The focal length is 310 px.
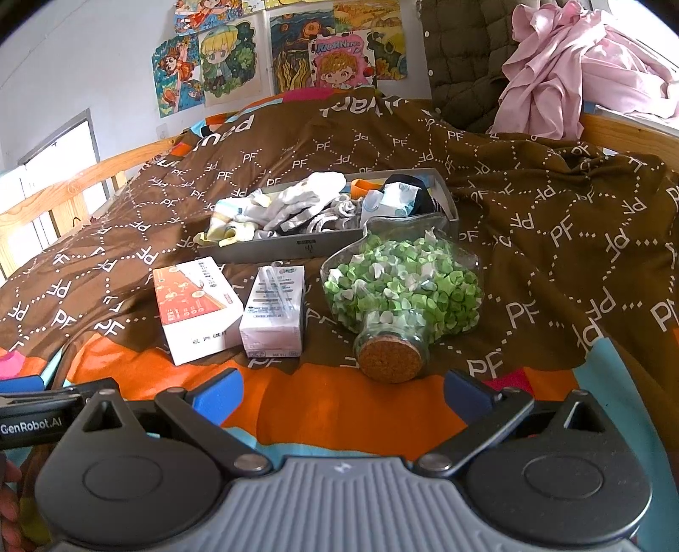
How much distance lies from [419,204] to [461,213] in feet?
0.270

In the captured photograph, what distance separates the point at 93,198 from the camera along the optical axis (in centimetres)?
101.5

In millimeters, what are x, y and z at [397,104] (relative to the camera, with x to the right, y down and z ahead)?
(132, -468, 664)

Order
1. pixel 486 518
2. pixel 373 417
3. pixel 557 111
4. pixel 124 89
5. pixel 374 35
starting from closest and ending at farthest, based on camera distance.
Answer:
pixel 486 518 < pixel 373 417 < pixel 557 111 < pixel 374 35 < pixel 124 89

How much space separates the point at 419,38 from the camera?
89.8cm

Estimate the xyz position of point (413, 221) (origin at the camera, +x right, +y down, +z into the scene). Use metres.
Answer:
(0.069, -0.073, 0.304)

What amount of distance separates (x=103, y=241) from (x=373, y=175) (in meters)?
0.499

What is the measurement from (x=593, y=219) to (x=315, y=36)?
121.1 centimetres

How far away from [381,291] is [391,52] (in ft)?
3.850

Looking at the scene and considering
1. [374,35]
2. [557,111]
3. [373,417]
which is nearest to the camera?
[373,417]

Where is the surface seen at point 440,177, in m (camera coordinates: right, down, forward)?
(0.159, -0.193, 0.479)

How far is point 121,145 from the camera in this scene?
116.2cm

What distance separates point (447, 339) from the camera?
0.249 meters

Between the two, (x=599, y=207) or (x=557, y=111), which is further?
(x=557, y=111)

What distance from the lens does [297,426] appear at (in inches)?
7.68

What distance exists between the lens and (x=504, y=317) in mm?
245

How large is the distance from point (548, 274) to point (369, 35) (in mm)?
1174

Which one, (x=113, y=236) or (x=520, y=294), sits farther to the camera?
(x=113, y=236)

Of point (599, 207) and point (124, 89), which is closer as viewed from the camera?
point (599, 207)

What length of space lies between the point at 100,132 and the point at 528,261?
6.141ft

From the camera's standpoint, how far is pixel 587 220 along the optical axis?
24.1cm

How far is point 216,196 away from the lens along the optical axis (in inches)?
23.92

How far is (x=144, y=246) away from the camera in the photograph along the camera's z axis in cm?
41.2
